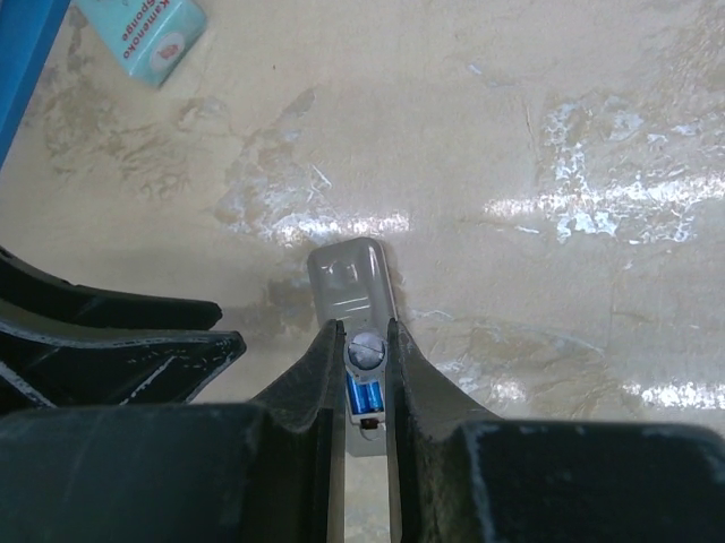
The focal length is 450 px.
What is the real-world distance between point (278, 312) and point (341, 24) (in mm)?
197

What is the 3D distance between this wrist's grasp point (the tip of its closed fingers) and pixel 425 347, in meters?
0.130

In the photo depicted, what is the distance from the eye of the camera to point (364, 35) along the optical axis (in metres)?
0.284

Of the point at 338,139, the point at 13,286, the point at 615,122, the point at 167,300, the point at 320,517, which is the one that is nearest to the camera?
the point at 320,517

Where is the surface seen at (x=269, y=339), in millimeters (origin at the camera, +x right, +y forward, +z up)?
(-72, 314, -43)

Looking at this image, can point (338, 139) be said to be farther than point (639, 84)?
Yes

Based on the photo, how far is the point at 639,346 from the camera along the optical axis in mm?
230

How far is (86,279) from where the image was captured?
38.2 centimetres

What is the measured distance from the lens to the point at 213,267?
1.084ft

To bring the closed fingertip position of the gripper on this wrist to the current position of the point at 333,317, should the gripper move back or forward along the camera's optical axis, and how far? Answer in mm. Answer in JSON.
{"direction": "forward", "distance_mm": 120}

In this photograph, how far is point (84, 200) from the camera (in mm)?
382

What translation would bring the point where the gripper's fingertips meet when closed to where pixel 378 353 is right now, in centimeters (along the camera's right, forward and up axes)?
(0.3, -2.5, -0.3)

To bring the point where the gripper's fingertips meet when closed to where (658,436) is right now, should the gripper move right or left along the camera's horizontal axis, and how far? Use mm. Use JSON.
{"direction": "right", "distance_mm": 23}

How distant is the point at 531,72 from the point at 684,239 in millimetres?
120

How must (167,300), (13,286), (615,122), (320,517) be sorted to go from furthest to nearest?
1. (167,300)
2. (615,122)
3. (13,286)
4. (320,517)

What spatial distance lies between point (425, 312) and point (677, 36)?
7.63 inches

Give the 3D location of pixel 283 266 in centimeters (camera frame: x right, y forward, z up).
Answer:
(-6.1, 30.8, 0.8)

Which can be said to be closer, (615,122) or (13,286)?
(13,286)

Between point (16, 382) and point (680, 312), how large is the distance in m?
0.297

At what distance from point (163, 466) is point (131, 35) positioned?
0.380 metres

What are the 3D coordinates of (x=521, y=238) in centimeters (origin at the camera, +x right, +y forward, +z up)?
(8.4, 25.0, 2.3)

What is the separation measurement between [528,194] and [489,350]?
91 millimetres

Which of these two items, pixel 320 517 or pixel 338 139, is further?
pixel 338 139

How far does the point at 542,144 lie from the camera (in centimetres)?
24.6

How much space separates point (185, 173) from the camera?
339 mm

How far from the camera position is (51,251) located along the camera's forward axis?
1.308 feet

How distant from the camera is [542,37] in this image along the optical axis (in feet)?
0.803
